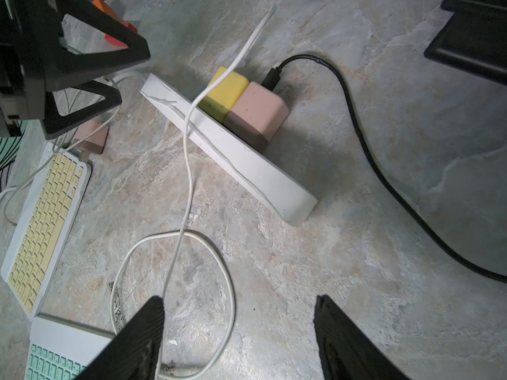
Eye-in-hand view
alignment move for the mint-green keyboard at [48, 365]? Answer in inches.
left: 10.3 and down: 10.2
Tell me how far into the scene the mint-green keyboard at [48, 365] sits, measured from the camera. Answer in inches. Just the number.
11.9
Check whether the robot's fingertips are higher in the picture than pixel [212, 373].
yes
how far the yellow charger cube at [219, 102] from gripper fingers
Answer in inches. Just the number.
6.7
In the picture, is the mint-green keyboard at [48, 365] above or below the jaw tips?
below
